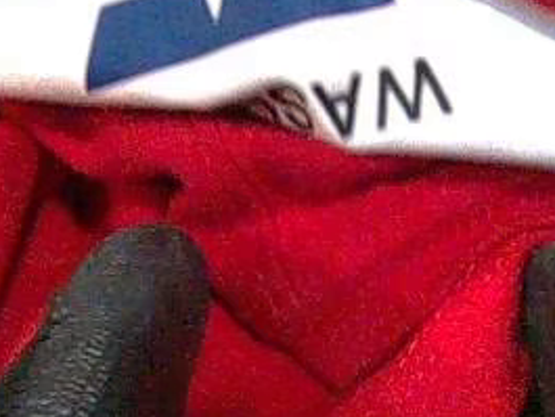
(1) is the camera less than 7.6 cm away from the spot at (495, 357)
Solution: no
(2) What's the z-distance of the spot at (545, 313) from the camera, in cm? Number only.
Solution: 9.2
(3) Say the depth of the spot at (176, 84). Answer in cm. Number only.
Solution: 11.6
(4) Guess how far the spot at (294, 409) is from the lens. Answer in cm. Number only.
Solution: 11.2
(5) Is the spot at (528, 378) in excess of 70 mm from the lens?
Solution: yes
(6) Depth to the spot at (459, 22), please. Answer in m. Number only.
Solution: 0.107
